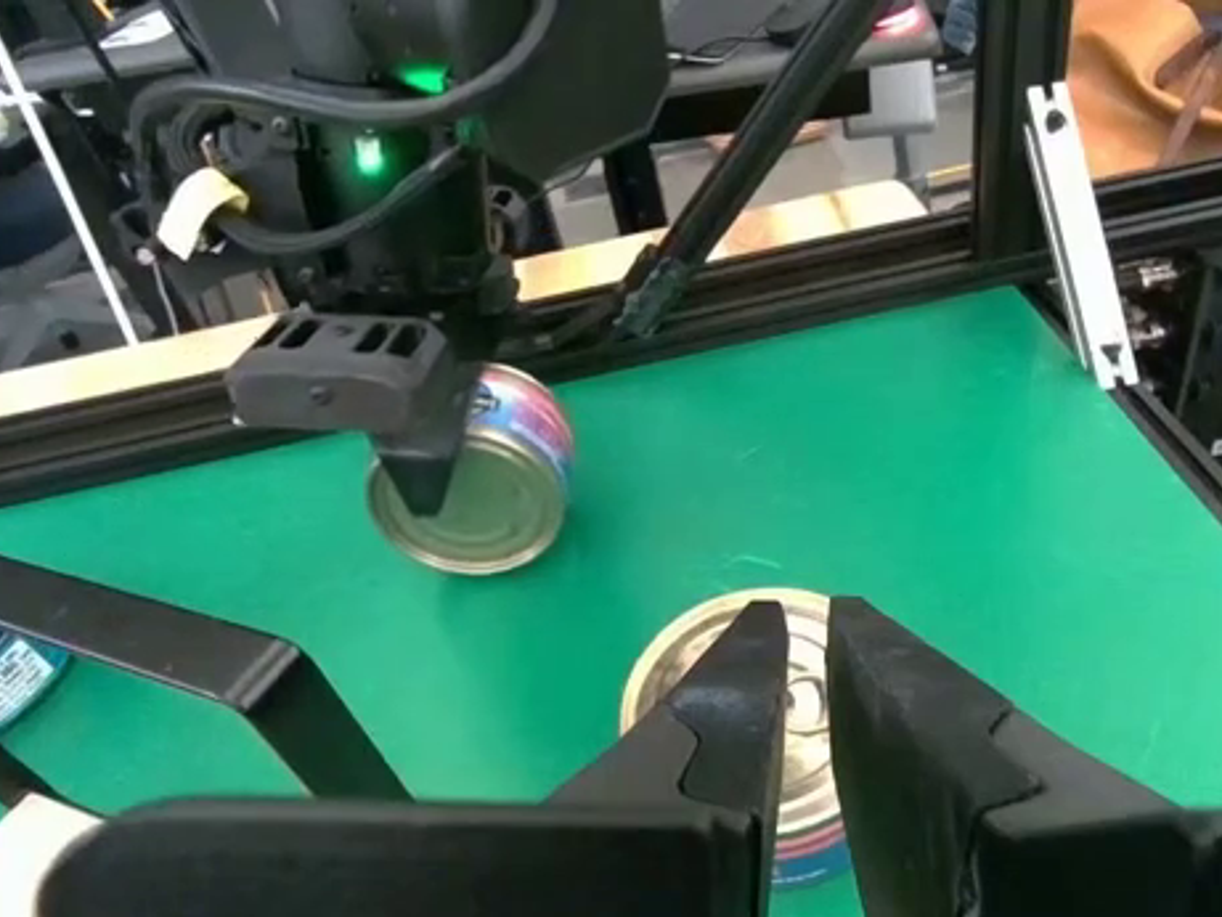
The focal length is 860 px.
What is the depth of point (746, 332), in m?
0.476
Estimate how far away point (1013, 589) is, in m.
0.323
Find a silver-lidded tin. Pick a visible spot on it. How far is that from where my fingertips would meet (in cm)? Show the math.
Where the fingertips would meet: pixel (811, 634), depth: about 11.0 cm
Silver-lidded tin: pixel (491, 531), depth: about 35.0 cm
Forward = object depth - fingertip depth = 35.0 - 11.0 = 24.0 cm
Right of the fingertips: about -10.8 cm
Down from the fingertips: about 0.0 cm
Total distance = sqrt(forward^2 + right^2 + down^2) = sqrt(24.0^2 + (-10.8)^2 + 0.0^2) = 26.3 cm
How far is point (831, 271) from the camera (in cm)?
50.1
